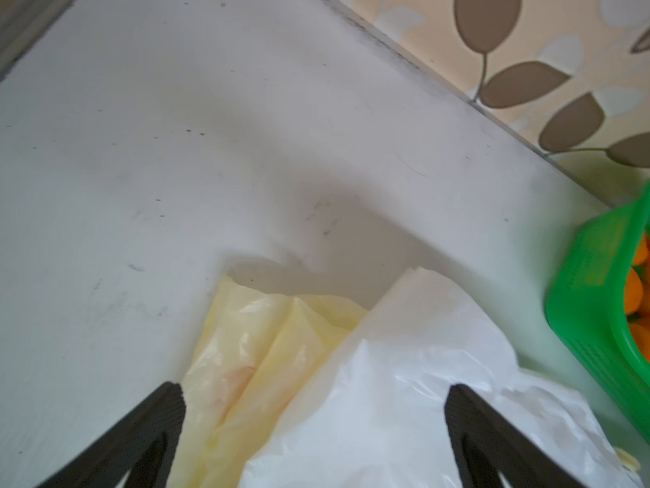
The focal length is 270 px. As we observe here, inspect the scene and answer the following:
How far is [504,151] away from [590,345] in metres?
0.26

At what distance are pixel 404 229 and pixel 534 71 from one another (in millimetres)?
276

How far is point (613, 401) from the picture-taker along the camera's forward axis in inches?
15.29

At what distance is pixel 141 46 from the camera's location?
268 millimetres

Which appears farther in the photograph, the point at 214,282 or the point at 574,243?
the point at 574,243

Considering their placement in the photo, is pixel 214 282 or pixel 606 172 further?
pixel 606 172

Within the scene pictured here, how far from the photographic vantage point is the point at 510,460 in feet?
0.22

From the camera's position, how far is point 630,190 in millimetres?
476

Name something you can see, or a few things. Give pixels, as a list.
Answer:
- white plastic bag (392, 401)

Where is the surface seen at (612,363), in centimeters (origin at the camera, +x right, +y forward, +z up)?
(33.1, 32.5, -12.9)

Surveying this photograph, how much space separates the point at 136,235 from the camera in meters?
0.24

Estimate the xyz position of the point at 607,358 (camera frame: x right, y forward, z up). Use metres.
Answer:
(0.328, 0.327, -0.124)

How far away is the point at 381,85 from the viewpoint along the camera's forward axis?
36.2 centimetres

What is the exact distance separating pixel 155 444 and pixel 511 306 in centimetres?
41.3

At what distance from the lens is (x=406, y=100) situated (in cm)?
37.2

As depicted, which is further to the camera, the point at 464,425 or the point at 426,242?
the point at 426,242

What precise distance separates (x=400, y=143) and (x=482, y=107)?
0.18 metres

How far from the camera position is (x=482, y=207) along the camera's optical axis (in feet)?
1.25
